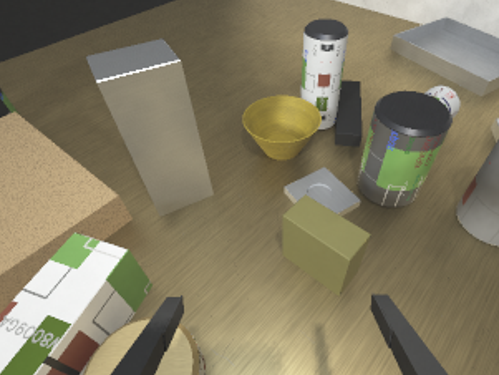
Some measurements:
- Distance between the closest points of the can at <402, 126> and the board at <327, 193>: 1.2 cm
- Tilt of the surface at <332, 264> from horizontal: 90 deg
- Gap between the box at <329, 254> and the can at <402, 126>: 8.8 cm
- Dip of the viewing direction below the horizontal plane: 47 deg
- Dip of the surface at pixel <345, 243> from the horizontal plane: 1 deg
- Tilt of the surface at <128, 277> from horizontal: 90 deg
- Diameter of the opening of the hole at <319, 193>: 3.1 cm
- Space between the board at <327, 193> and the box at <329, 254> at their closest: 1.7 cm
